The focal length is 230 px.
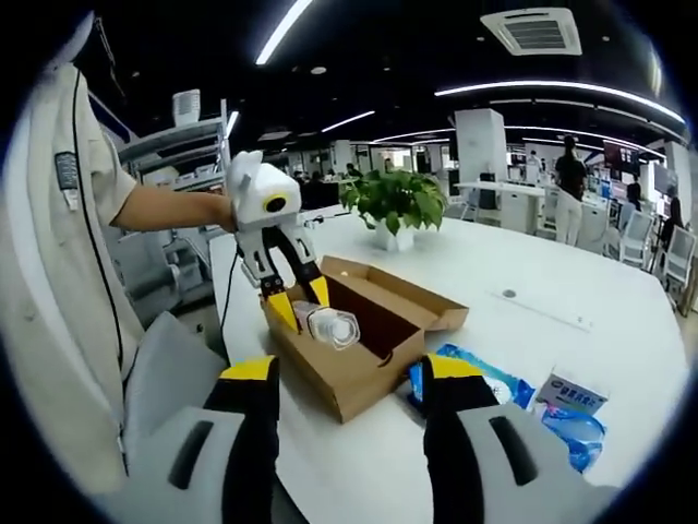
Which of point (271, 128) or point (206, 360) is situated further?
point (271, 128)

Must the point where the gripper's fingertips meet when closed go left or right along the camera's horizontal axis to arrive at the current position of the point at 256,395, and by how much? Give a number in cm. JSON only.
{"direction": "left", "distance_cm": 4.7}

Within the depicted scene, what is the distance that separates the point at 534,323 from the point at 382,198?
0.568 m

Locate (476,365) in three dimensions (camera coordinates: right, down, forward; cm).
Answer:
(18.5, 15.8, 27.5)

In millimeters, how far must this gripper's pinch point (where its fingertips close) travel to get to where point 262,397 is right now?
73

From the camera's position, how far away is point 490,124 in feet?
13.053

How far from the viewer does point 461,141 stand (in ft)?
15.475

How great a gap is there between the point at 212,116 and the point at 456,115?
5419 millimetres

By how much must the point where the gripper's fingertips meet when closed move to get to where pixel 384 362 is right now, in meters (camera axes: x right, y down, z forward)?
(0.032, 0.077, 0.139)

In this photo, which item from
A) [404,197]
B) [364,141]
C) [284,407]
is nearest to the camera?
[284,407]

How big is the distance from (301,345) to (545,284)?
648mm

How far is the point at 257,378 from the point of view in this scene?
0.270 feet

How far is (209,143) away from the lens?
2644 mm

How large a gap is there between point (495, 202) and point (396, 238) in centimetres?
465.3

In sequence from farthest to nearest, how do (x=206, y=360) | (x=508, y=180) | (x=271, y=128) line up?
(x=271, y=128), (x=508, y=180), (x=206, y=360)

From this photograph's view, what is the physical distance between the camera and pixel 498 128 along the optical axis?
4.105 meters

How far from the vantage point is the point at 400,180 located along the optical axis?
0.693m

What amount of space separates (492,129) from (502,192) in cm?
286.0

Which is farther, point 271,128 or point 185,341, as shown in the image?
point 271,128

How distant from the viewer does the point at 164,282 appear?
1.374m

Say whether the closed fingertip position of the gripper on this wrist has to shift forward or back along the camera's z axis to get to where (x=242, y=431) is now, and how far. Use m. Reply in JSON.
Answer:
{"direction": "back", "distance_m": 0.077}

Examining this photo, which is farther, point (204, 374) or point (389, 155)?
point (389, 155)

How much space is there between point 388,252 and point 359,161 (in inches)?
233.44

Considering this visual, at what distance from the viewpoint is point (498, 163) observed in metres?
4.304

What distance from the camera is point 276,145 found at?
577.7 centimetres

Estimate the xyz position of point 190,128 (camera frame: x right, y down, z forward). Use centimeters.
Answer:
(-153.6, -124.6, 154.5)

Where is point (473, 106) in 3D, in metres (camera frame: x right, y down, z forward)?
(2.980, -3.655, 4.059)
